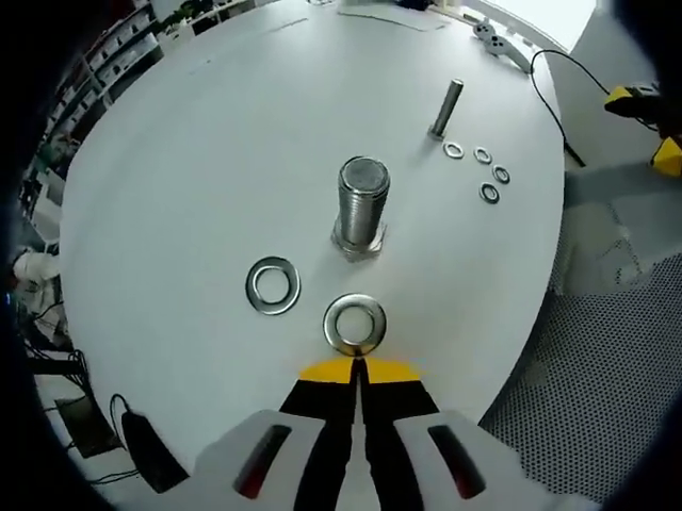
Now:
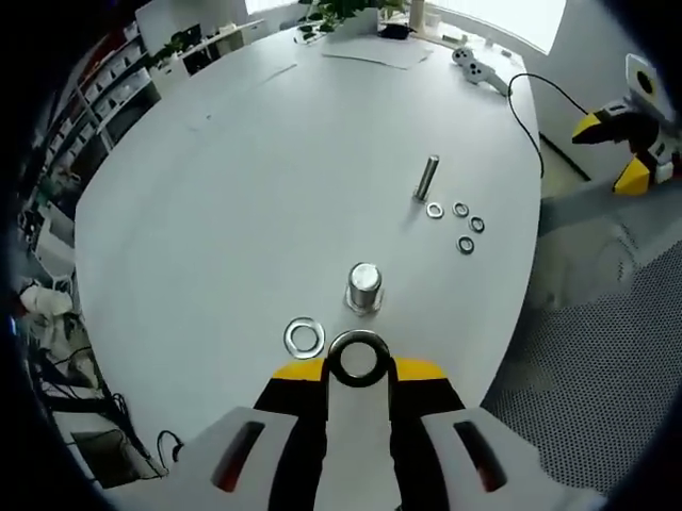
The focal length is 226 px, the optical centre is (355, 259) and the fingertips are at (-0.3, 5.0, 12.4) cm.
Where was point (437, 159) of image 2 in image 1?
[461, 83]
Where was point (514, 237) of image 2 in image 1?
[542, 197]
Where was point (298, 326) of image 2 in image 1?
[267, 269]
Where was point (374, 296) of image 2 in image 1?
[374, 229]
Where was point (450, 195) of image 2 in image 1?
[471, 138]
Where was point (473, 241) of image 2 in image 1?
[498, 190]
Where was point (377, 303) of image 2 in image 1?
[377, 243]
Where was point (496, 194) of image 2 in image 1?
[521, 150]
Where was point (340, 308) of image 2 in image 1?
[326, 249]
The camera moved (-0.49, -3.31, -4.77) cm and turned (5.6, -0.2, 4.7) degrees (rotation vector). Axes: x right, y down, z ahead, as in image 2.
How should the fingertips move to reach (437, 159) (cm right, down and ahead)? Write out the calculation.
In image 1: (461, 83)
Lens distortion: too large to triangulate
Depth ~ 17.1 cm
Right of the camera ~ 7.0 cm
Down from the camera ~ -8.6 cm
From the fingertips = (right, down, depth) - fingertips = (7.0, -8.6, 17.1) - (-0.3, 5.0, 12.4) = (7.3, -13.6, 4.7) cm
Between the fingers? no
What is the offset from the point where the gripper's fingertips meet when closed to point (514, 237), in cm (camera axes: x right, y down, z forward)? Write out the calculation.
In image 1: (542, 197)
Lens distortion: too large to triangulate
Depth ~ 21.4 cm
Right of the camera ~ 18.3 cm
Down from the camera ~ -2.5 cm
From the fingertips = (right, down, depth) - fingertips = (18.3, -2.5, 21.4) - (-0.3, 5.0, 12.4) = (18.6, -7.5, 9.0) cm
Between the fingers? no
